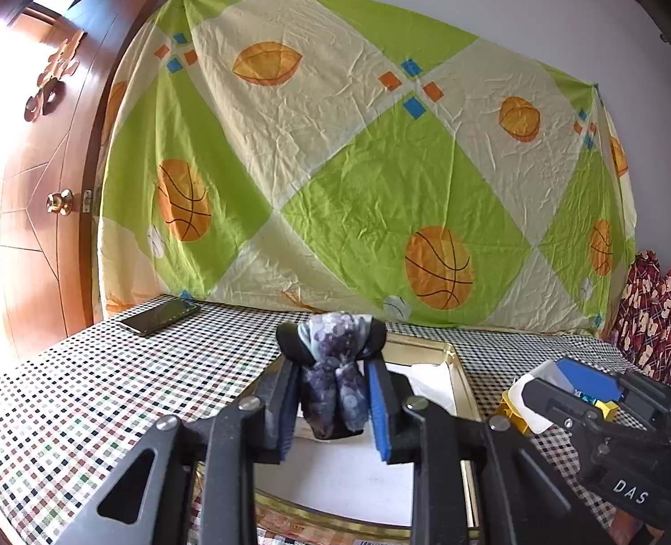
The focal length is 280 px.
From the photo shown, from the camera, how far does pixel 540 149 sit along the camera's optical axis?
0.458 meters

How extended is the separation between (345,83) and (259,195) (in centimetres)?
27.1

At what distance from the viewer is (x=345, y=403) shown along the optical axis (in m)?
0.095

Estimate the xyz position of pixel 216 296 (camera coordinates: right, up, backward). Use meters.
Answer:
(-0.230, -0.046, -0.495)

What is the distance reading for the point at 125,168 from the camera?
0.431 meters

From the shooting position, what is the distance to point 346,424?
0.312ft

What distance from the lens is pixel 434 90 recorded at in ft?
1.434

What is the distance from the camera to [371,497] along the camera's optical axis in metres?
0.145

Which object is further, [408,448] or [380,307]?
[380,307]

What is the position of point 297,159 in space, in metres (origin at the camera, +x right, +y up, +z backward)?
(-0.067, 0.201, -0.455)

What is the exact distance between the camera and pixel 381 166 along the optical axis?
459 millimetres

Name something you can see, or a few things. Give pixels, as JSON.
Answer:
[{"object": "checked counter", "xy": [94, 401]}]

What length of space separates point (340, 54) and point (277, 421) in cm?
59.1

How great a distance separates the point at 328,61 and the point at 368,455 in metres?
0.611

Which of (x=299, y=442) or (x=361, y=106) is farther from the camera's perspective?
(x=361, y=106)

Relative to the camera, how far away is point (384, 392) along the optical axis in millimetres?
82

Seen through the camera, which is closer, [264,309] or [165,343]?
[165,343]

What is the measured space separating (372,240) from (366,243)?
0.50 inches
